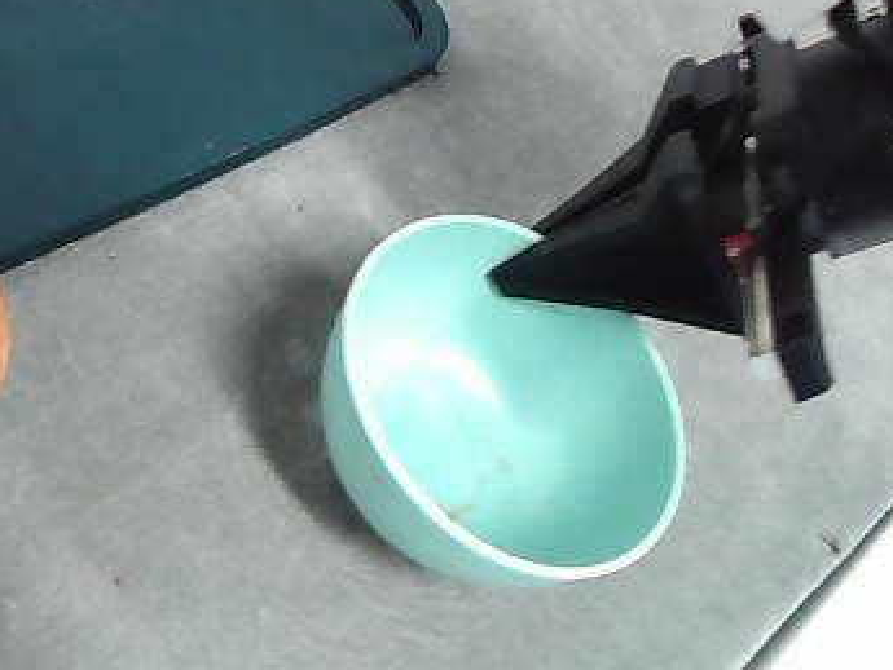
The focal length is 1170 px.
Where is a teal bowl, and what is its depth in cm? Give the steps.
Location: (500, 430)
Endpoints: (322, 399), (674, 399)
Size in the image = 674 - 322 = 352 px
True size ≈ 11.5 cm
Distance from the camera = focal length · true size / size in the image = 1170 · 11.5 / 352 = 38.2 cm
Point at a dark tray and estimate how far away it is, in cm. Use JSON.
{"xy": [81, 29], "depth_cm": 42.0}
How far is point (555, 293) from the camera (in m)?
0.379
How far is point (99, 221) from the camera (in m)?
0.388
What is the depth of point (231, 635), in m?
0.350
